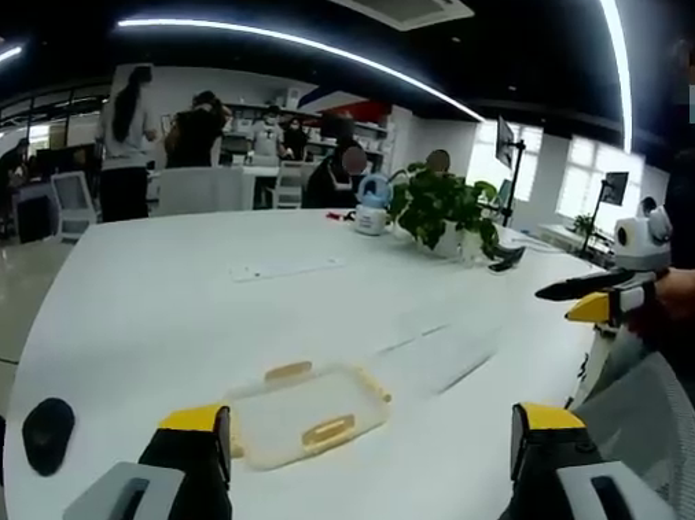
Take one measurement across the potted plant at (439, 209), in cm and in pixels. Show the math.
True size ≈ 33.6 cm
Edges: (393, 196), (494, 226)
Size in pixels = √((494 - 393)² + (226 - 196)²) = 105 px
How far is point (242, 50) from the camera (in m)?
3.452
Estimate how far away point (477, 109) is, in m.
5.398
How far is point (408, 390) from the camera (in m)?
0.357
